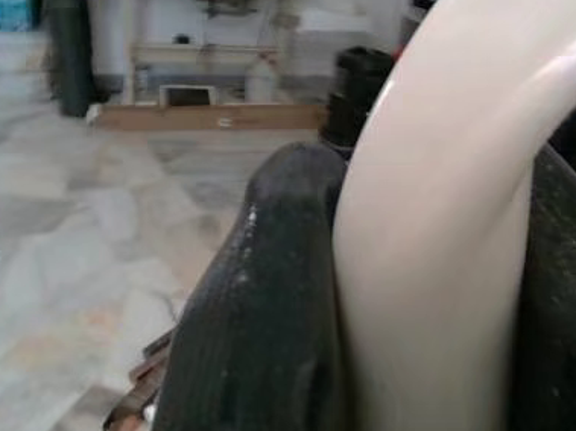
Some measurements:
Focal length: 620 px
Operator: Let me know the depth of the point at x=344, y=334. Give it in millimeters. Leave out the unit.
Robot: 65
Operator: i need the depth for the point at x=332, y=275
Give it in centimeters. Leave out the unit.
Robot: 6.5
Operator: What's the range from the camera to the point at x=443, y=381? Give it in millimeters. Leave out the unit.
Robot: 63
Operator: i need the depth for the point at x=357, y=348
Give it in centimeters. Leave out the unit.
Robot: 6.5
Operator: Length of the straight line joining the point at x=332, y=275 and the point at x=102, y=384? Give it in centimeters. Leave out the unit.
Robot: 122.9
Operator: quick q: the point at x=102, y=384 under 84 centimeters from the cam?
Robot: nope
